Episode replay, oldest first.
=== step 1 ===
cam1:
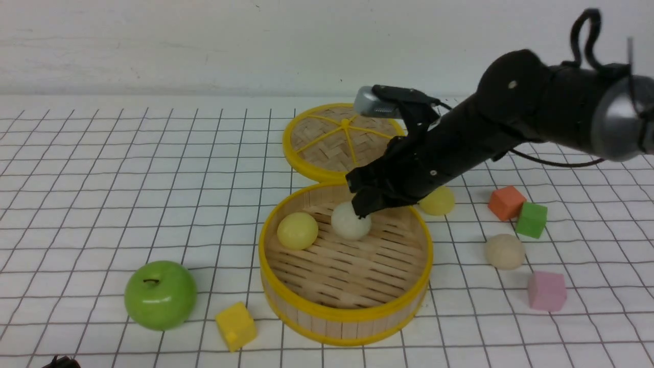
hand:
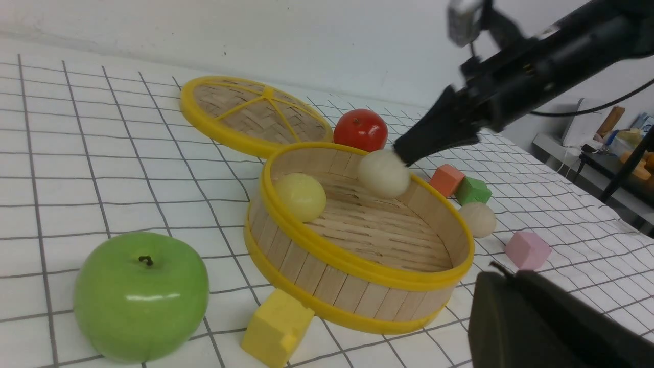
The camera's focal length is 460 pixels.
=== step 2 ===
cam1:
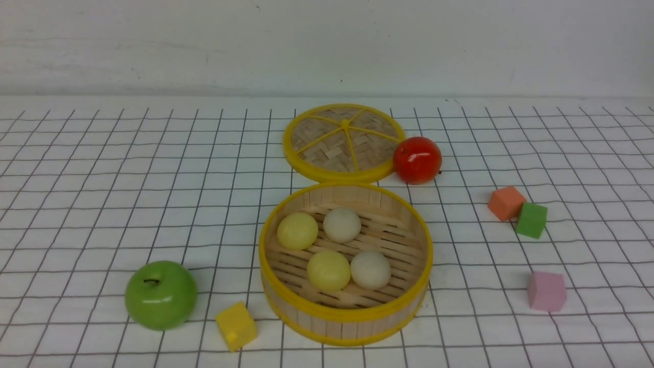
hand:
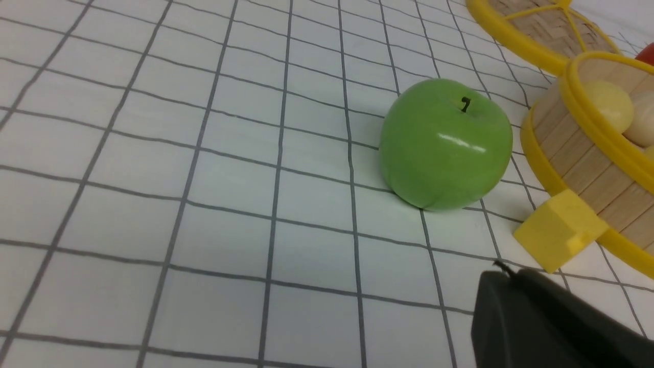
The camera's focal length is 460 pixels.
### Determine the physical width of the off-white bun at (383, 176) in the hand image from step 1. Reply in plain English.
57 mm wide.

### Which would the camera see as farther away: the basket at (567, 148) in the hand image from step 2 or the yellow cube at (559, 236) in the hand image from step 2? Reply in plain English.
The basket is more distant.

